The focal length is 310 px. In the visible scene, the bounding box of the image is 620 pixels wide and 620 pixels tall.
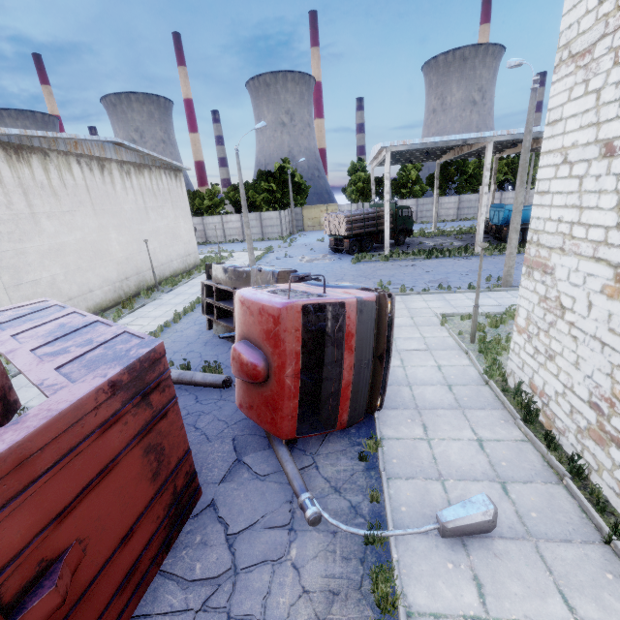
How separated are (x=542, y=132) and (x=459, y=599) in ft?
87.8

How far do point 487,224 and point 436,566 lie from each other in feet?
109

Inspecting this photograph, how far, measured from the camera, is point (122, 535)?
154 inches

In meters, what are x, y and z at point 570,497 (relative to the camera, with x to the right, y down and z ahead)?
(4.30, 3.10, 5.13)

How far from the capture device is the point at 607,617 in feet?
12.1

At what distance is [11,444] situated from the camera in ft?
8.89

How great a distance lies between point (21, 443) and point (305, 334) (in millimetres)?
5088

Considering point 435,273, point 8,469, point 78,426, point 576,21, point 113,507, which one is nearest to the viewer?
point 8,469

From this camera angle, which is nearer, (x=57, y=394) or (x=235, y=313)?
(x=57, y=394)

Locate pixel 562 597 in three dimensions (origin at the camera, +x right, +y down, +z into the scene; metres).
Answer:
(3.19, 3.63, 3.92)

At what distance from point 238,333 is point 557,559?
6.23m

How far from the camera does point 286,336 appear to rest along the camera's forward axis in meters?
5.65

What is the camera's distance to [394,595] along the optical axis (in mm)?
4066

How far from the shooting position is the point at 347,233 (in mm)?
25781

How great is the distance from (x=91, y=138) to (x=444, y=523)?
20855 millimetres

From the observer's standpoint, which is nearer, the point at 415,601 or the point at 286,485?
the point at 415,601

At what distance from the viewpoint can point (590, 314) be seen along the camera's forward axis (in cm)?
527

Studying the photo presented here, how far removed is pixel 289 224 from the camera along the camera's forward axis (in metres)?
48.1

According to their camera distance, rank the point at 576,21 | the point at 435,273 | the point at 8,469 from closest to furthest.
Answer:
the point at 8,469, the point at 576,21, the point at 435,273

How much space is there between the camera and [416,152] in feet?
94.7

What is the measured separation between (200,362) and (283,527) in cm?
669

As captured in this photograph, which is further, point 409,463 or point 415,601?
point 409,463

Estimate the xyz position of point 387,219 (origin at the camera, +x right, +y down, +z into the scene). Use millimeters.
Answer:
(5966, -7017, 24016)
